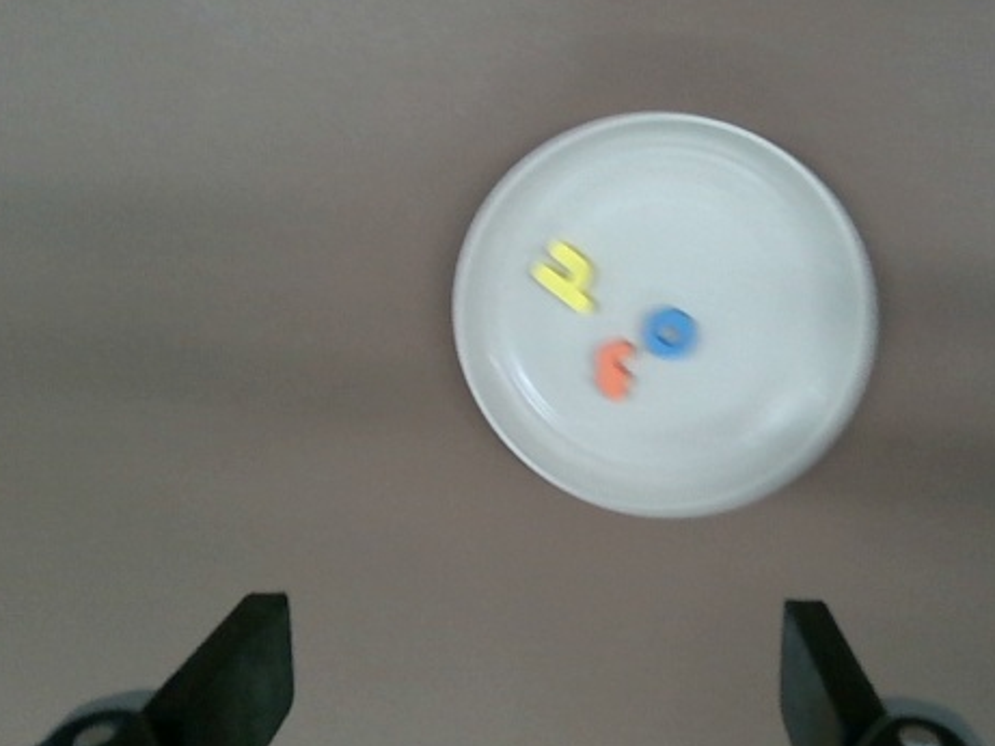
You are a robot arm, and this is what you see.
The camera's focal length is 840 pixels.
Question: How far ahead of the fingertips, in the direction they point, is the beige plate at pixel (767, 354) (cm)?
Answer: 25.0 centimeters

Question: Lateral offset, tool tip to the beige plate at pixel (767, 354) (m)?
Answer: 0.096 meters to the right

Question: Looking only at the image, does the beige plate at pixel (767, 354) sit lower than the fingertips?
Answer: no

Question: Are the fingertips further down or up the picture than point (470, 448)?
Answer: down

